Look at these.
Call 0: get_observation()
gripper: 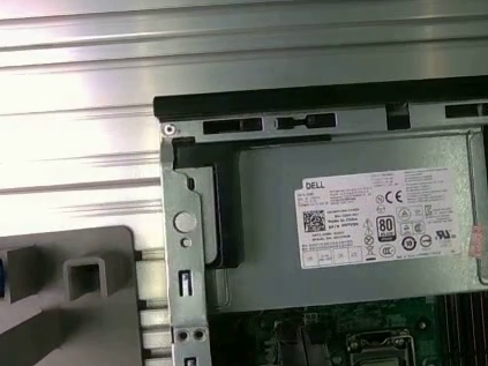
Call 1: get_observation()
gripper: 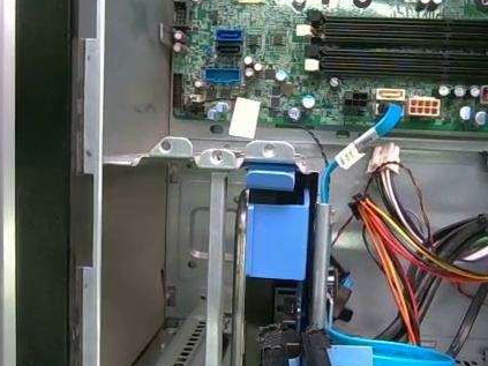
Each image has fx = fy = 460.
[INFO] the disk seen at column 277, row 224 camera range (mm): 161
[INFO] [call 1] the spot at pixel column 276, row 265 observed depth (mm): 163
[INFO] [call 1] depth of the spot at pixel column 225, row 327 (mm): 174
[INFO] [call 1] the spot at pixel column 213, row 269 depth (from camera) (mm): 170
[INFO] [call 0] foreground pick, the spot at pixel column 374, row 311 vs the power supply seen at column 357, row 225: power supply seen at column 357, row 225
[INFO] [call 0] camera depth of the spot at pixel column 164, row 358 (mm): 373
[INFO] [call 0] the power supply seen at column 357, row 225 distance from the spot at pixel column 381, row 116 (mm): 52
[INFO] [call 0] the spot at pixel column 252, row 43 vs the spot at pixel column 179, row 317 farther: spot at pixel column 252, row 43
